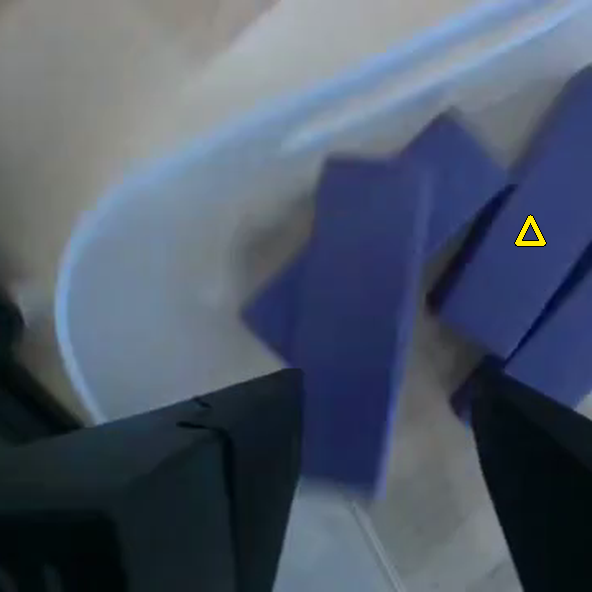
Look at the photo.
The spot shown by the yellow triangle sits 56 millimetres from the gripper's fingertips.
